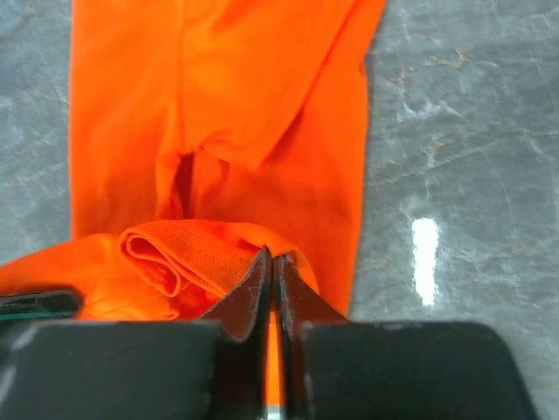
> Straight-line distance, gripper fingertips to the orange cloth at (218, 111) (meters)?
The fingertips are 0.10 m from the orange cloth at (218, 111).
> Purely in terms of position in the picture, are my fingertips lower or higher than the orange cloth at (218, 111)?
The fingertips are lower in the picture.
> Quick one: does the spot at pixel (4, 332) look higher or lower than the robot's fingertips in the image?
The spot at pixel (4, 332) is lower in the image.
